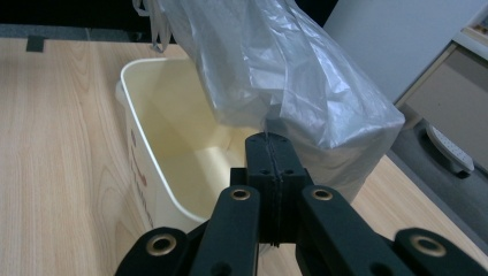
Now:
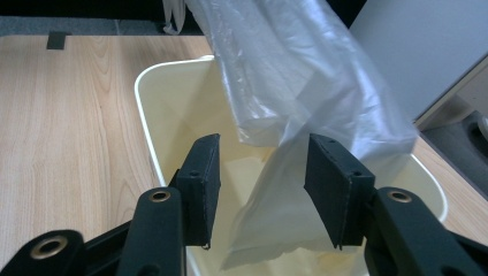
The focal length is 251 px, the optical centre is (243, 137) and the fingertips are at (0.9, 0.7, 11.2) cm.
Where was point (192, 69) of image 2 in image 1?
[168, 66]
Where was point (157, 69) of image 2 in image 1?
[138, 64]
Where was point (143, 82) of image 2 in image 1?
[127, 73]
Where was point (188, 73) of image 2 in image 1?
[163, 68]
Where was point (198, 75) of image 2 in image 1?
[172, 71]
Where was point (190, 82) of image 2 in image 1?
[165, 76]
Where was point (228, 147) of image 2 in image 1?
[197, 137]
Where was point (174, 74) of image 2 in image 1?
[152, 69]
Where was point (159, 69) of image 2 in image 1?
[139, 64]
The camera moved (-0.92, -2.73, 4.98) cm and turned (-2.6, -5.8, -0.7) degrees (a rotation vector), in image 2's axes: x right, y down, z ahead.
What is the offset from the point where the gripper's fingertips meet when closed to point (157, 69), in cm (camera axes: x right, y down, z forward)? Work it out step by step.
In image 1: (138, 64)
Lens distortion: small
Without the rotation = (138, 64) rotated by (2.6, 5.8, 0.7) degrees = (166, 53)
Shift in y = 53 - 69 = -16 px
Pixels from centre = 53 - 137 = -84 px
Depth = (focal length × move down - pixels from centre × move ahead) / shift = (251 × (-2.73) - (-84) × 4.98) / (-16) = (-685.23 - (-418.32)) / (-16) = -266.91 / (-16) = 16.7 cm
Right of the camera = (x - centre x) × depth / focal length = (157 - 243) × 16.7 / 251 = -5.7 cm
Down from the camera = (y - centre y) × depth / focal length = (69 - 137) × 16.7 / 251 = -4.5 cm
Offset = (right, down, depth) - fingertips = (-5.7, -4.5, 16.7) - (0.9, 0.7, 11.2) = (-6.6, -5.2, 5.5) cm
Between the fingers? no
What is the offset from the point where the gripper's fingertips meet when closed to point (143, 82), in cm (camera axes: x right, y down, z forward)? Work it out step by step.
In image 1: (127, 73)
Lens distortion: small
Without the rotation = (127, 73) rotated by (2.6, 5.8, 0.7) degrees = (156, 62)
Shift in y = 62 - 82 = -20 px
Pixels from centre = 62 - 137 = -75 px
Depth = (focal length × move down - pixels from centre × move ahead) / shift = (251 × (-2.73) - (-75) × 4.98) / (-20) = (-685.23 - (-373.5)) / (-20) = -311.73 / (-20) = 15.6 cm
Right of the camera = (x - centre x) × depth / focal length = (143 - 243) × 15.6 / 251 = -6.2 cm
Down from the camera = (y - centre y) × depth / focal length = (82 - 137) × 15.6 / 251 = -3.4 cm
Offset = (right, down, depth) - fingertips = (-6.2, -3.4, 15.6) - (0.9, 0.7, 11.2) = (-7.1, -4.1, 4.4) cm
Between the fingers? no
